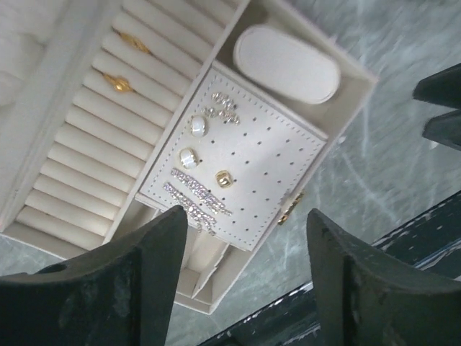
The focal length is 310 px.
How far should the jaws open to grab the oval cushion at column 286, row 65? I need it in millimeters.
35 mm, roughly.

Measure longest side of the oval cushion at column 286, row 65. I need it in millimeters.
72 mm.

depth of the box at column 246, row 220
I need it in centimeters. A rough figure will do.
Somewhere near 24 cm.

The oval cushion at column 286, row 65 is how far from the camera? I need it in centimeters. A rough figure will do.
About 20 cm.

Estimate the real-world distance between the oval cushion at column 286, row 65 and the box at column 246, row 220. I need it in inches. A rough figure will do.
Close to 4 in.

